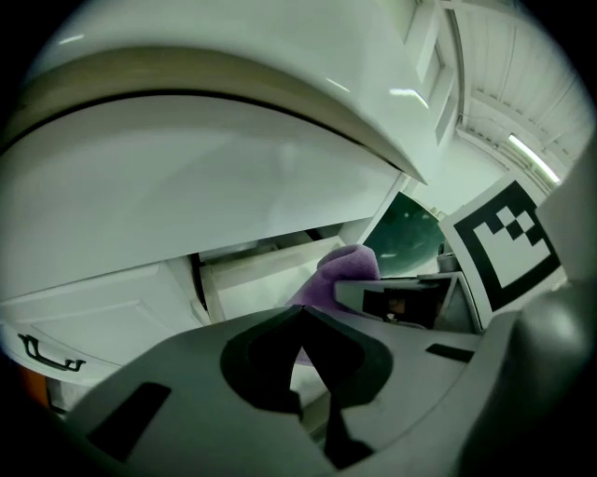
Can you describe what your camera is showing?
A gripper with a purple, soft-looking item behind it is in front of white cabinetry, with a black-and-white square marker off to the right.
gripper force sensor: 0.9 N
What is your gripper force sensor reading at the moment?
My gripper force sensor reads 0.9 N.
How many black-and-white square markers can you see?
One
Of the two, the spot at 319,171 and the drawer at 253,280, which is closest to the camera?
spot at 319,171
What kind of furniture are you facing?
White cabinetry with drawers
